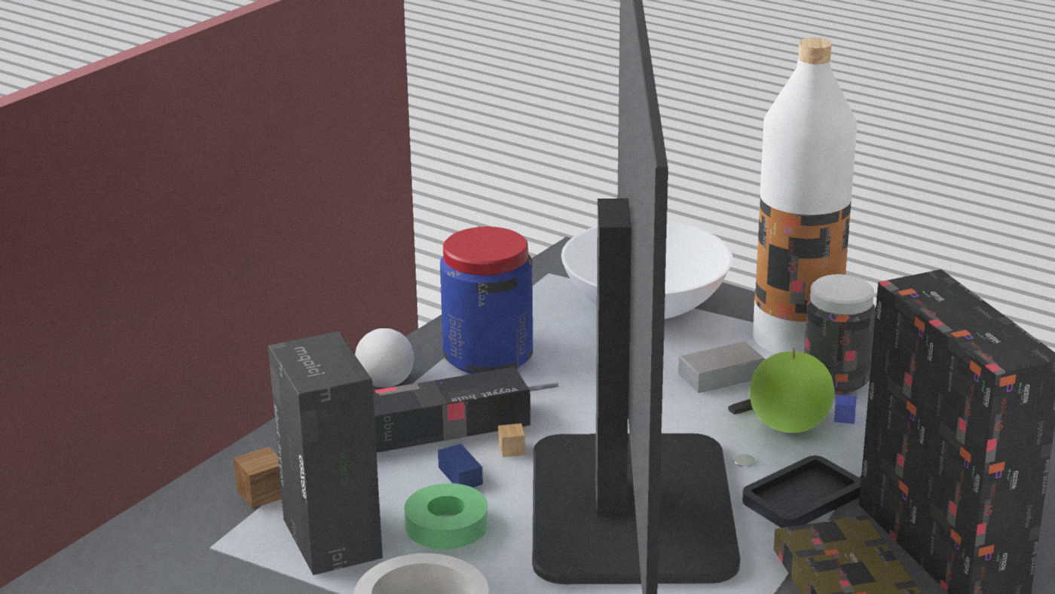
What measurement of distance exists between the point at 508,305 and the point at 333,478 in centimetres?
34.7

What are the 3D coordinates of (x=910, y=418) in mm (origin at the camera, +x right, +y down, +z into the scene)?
(307, 98, 1456)

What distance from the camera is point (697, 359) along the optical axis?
174.8 centimetres

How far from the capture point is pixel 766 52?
15.865ft

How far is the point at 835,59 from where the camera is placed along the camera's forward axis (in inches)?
188.07

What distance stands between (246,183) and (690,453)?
607 millimetres

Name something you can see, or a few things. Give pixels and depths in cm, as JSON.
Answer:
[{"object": "box", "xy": [450, 408], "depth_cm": 165.0}, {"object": "ball", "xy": [386, 356], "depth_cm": 171.7}]

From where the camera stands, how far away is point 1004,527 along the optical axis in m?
1.402

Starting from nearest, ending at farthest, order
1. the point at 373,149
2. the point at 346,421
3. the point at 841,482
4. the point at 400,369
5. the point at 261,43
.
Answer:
1. the point at 346,421
2. the point at 841,482
3. the point at 400,369
4. the point at 261,43
5. the point at 373,149

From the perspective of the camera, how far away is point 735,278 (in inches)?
143.40

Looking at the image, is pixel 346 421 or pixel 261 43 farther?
pixel 261 43

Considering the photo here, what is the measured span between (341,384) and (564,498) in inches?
9.89

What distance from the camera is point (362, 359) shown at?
5.656ft

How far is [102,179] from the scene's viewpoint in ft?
5.796

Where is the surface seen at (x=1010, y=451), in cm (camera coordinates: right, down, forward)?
(36.4, 11.7, 137.0)

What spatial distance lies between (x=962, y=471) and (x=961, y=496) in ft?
0.070

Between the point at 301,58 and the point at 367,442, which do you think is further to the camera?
the point at 301,58

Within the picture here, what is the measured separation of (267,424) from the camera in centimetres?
169.5
